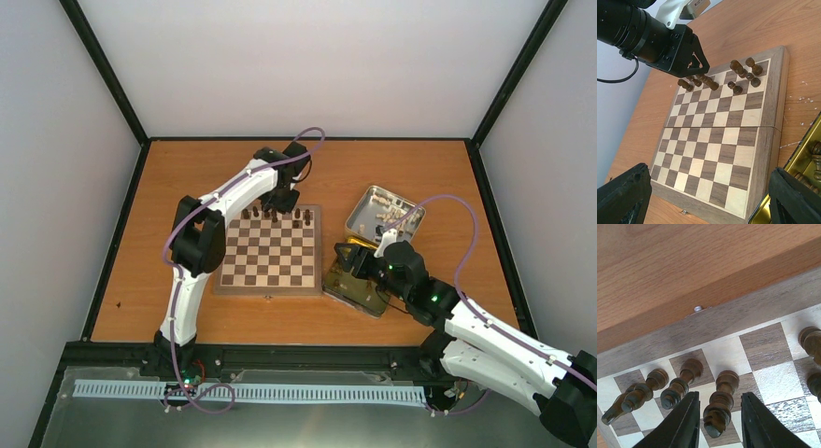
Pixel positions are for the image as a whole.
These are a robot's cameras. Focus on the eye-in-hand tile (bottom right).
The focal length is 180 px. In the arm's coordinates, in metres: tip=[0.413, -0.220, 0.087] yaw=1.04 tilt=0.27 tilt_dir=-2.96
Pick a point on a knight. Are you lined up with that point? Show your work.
Knight: pixel (820, 346)
Spot straight below the gripper: (726, 386)
Gap right in the picture ≈ 0.051 m
Gap up in the picture ≈ 0.028 m
Picture right, in the arm's axes = (cos(yaw), sin(yaw)) = (cos(1.04), sin(1.04)) = (0.506, 0.862)
Picture up, in the arm's axes = (-sin(yaw), cos(yaw)) = (-0.862, 0.506)
Move = gap right × picture right + gap up × picture up = 0.051 × (0.506, 0.862) + 0.028 × (-0.862, 0.506) = (0.002, 0.058) m
Goal = tip + move = (0.413, -0.220) + (0.002, 0.058) = (0.415, -0.162) m
Length of the move = √(0.002² + 0.058²) = 0.058 m
Lined up (within 0.02 m)? 0.058 ≥ 0.02, so no
